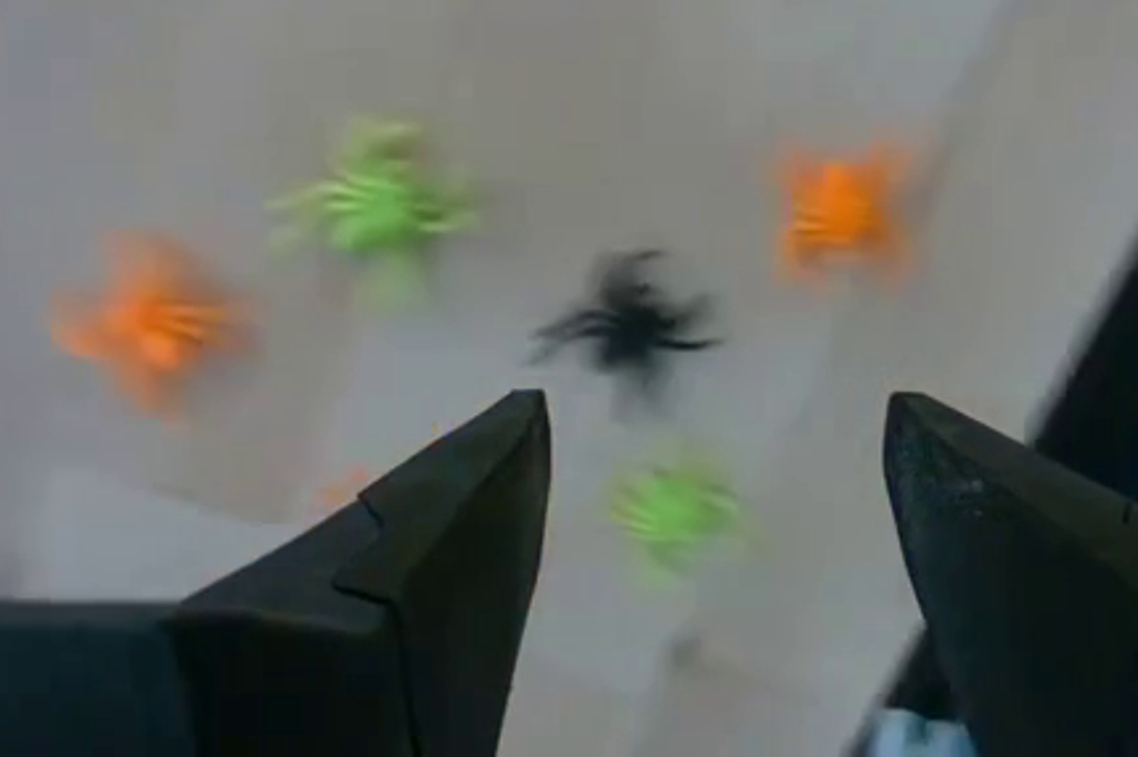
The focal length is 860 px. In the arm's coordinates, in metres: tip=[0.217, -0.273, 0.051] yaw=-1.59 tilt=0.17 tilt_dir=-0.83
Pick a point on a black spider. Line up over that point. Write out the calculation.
Black spider: at (631, 321)
Going straight down, the gripper lands at: (662, 313)
Error right in the image ≈ -0.006 m
Error up in the image ≈ -0.002 m
Image right, in the arm's axes = (cos(yaw), sin(yaw)) = (cos(-1.59), sin(-1.59)) = (-0.019, -1.000)
Image up, in the arm's axes = (-sin(yaw), cos(yaw)) = (1.000, -0.019)
Move = error right × image right + error up × image up = -0.006 × (-0.019, -1.000) + (-0.002) × (1.000, -0.019) = (-0.002, 0.006) m
New position = tip + move = (0.217, -0.273) + (-0.002, 0.006) = (0.215, -0.267) m
Distance to move = √((-0.002)² + 0.006²) = 0.006 m
Lined up before the move (within 0.02 m)? 0.006 < 0.02, so yes
